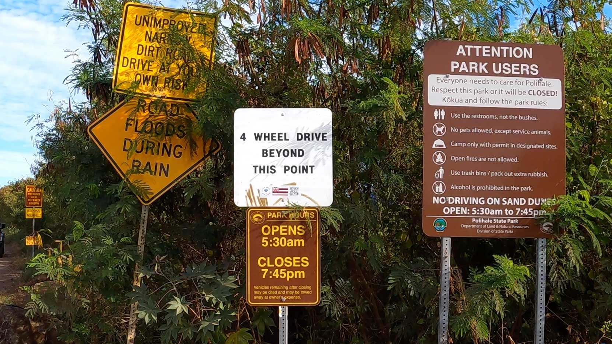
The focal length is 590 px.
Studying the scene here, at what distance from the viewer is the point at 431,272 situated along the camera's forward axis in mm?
4562

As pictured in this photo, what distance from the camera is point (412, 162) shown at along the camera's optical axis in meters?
4.84

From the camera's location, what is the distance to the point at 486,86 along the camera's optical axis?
4.12m

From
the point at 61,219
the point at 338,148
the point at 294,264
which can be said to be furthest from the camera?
the point at 61,219

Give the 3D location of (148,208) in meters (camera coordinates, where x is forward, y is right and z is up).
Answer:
(5.00, -1.33, -0.31)

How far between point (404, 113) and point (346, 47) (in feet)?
2.40

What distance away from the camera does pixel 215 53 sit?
4801mm

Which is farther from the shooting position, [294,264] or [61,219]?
[61,219]

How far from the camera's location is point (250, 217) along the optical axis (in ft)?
12.9

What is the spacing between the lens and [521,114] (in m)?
4.11

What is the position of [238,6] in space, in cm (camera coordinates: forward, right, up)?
(479, -54, 133)

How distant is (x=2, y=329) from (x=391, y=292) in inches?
158

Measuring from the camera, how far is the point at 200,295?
4.44m

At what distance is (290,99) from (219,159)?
2.67ft

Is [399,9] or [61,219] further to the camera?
[61,219]

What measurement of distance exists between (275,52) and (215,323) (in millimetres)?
2148

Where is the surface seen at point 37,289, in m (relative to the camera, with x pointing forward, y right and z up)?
(5.12, -2.32, -1.02)

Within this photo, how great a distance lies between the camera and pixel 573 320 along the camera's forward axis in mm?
4872

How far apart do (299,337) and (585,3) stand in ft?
12.0

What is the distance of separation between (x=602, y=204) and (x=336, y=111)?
212 cm

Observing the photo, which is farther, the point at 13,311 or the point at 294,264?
the point at 13,311

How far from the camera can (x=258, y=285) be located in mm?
3946

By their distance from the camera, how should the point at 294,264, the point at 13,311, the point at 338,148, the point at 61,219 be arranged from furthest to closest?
the point at 61,219 > the point at 13,311 > the point at 338,148 > the point at 294,264
